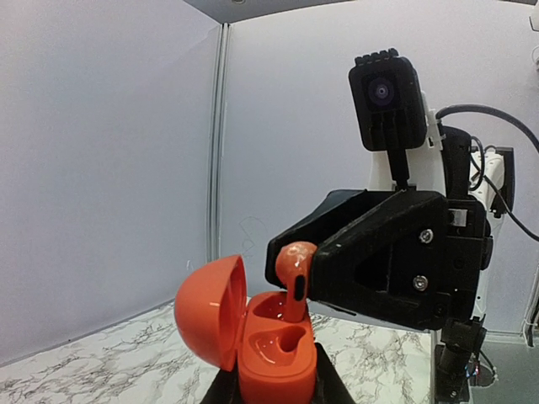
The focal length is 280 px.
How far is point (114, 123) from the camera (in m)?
0.604
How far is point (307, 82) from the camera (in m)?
0.778
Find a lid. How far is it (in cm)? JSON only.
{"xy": [210, 302], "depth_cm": 6.5}
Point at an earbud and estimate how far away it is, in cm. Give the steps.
Pixel: (292, 265)
Edges: (285, 320), (298, 241)
Apparent span = √((298 - 285)² + (320 - 241)²) = 80 px
True span ≈ 2.6 cm
Depth = focal length × true span / apparent span = 280 × 2.6 / 80 = 9.1 cm
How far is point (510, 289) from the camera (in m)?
0.538
